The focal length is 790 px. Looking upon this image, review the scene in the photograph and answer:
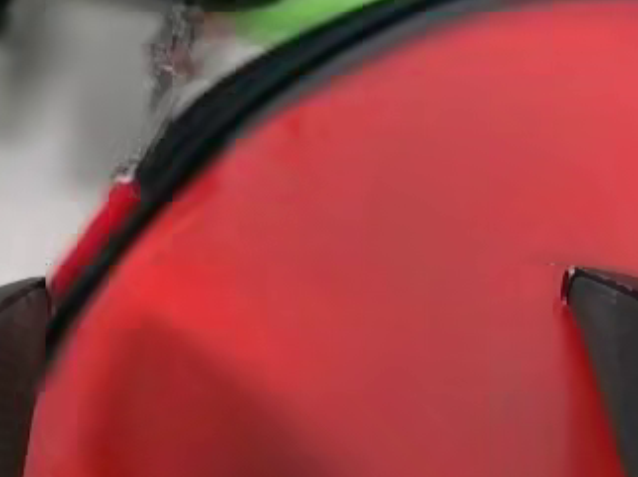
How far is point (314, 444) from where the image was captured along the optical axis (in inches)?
3.90

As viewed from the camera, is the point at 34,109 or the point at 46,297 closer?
the point at 46,297

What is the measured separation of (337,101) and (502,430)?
0.173 feet

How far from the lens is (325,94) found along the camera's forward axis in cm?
12.7

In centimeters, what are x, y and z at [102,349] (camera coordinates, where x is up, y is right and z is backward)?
(-1.6, -3.2, -11.1)

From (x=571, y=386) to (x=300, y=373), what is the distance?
3.4 cm

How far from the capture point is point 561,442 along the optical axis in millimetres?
101

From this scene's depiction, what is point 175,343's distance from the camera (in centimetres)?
10.8

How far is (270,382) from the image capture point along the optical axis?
0.341 ft

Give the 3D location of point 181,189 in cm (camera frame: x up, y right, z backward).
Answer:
(0.8, -2.2, -12.1)

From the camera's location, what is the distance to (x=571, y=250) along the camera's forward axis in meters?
0.111

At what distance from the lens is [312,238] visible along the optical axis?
0.113m

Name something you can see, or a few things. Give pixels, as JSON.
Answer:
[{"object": "case", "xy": [393, 410]}]

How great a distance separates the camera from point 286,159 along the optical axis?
0.397 feet

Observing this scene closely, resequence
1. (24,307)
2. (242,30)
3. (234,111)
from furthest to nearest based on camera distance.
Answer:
1. (242,30)
2. (234,111)
3. (24,307)

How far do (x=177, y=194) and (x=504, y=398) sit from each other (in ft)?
0.185

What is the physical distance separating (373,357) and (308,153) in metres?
0.034

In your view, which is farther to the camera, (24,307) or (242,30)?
(242,30)
